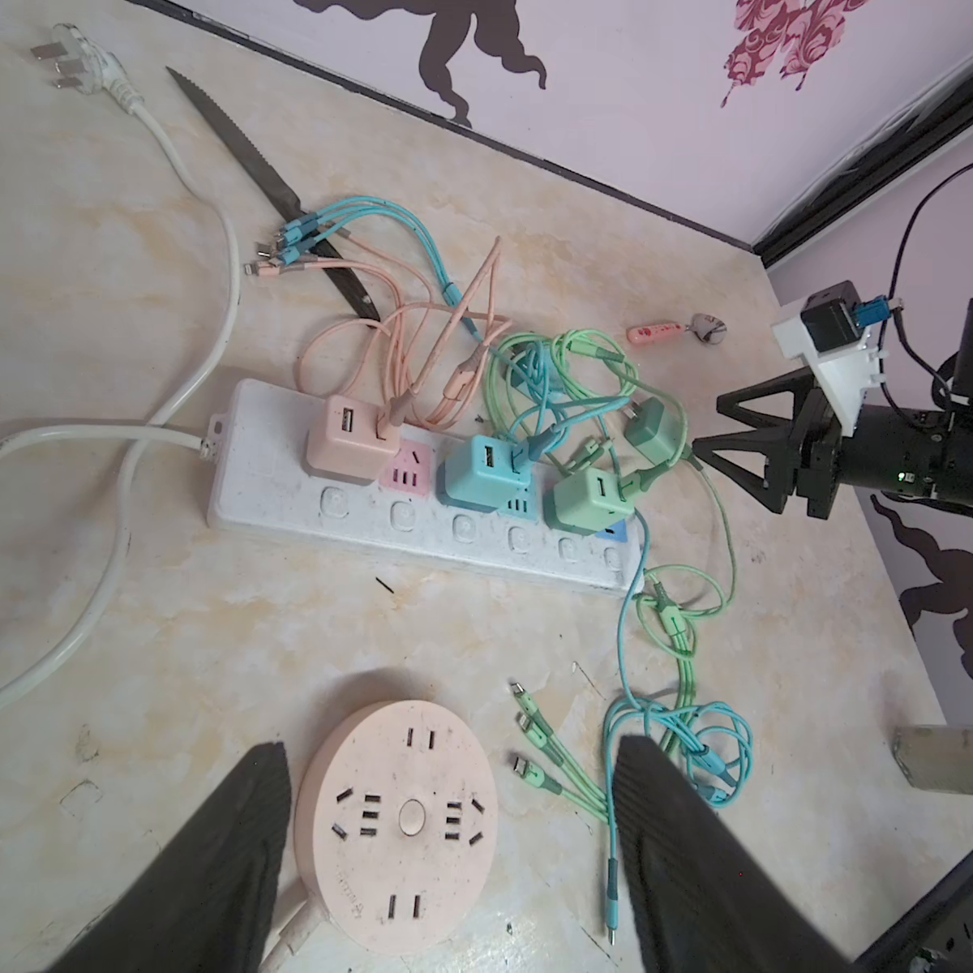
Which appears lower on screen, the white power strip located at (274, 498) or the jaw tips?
The jaw tips
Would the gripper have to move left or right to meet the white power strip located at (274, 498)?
Left
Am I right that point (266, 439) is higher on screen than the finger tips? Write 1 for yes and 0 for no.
1
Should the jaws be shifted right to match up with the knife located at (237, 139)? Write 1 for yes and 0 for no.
0
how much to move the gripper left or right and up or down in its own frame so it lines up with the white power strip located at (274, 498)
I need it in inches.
Left: 3.5in, down: 2.2in
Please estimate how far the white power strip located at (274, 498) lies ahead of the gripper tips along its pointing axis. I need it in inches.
7.3in
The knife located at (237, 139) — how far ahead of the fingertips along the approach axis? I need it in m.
0.381m
